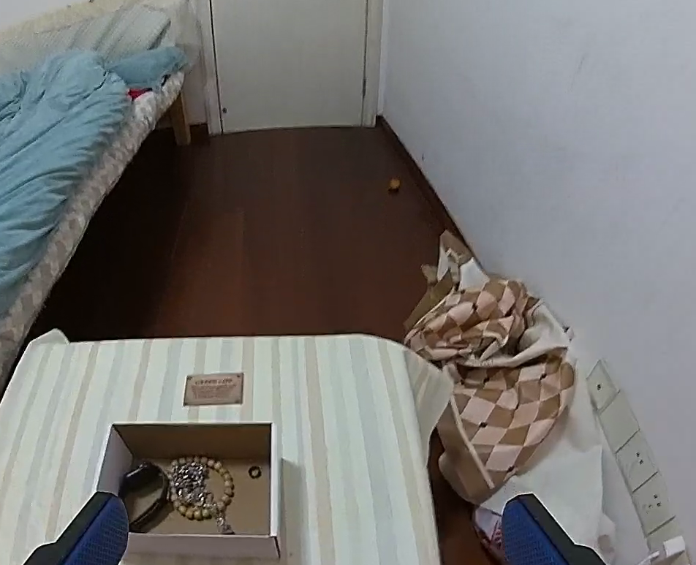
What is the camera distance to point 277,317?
1280mm

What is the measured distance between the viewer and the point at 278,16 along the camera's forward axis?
2031 millimetres

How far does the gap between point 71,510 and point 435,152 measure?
1.677 m

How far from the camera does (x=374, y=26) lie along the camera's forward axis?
6.990 ft

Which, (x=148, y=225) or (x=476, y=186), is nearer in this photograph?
(x=476, y=186)

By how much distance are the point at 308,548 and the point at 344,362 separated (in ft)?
0.824

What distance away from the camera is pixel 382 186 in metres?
1.932

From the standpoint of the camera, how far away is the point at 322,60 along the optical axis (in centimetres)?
222.7

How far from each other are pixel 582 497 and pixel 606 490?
90mm

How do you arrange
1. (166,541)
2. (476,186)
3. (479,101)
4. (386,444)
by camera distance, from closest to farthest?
(166,541)
(386,444)
(479,101)
(476,186)

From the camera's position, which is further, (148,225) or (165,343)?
(148,225)

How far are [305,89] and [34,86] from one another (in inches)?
54.83

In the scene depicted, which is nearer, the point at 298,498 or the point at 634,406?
the point at 298,498

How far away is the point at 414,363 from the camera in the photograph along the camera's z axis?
2.032 feet

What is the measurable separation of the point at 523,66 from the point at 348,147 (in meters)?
1.343

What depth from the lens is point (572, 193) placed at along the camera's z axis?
880 millimetres

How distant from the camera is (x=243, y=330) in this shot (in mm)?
1232

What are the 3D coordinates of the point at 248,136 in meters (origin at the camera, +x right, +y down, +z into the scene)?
(-0.527, -0.819, 2.359)

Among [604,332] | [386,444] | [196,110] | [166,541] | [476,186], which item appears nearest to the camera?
[166,541]

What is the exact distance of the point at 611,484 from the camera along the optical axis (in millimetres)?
709

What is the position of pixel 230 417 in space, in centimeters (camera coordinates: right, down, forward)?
(-13.8, 15.7, 50.2)

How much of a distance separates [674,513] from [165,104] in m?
2.008

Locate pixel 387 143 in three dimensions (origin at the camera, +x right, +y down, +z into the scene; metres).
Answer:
(0.216, -0.743, 2.322)
